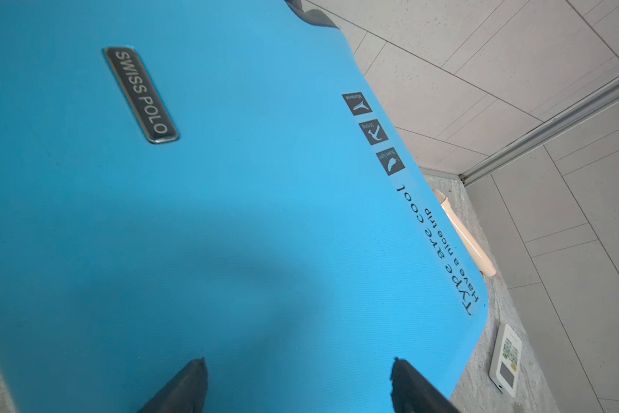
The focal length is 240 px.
The estimated width of the SWISS POLO badge at (140, 95) is 0.016 m.
The longest visible dimension of the SWISS POLO badge at (140, 95) is 0.060 m.
Relative to the camera, the SWISS POLO badge at (140, 95) sits at a depth of 0.132 m.
